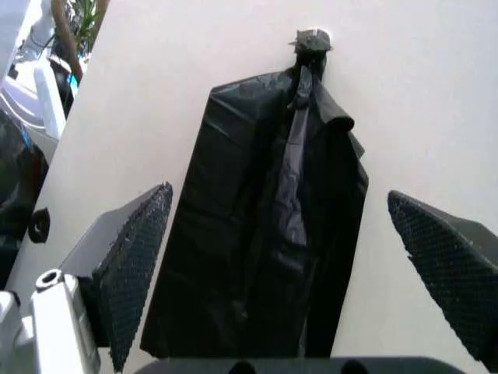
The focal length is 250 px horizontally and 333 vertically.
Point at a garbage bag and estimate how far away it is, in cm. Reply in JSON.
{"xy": [254, 272], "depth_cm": 43.3}
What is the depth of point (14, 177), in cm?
57.1
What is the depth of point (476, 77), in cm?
41.3
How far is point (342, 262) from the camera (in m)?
0.379
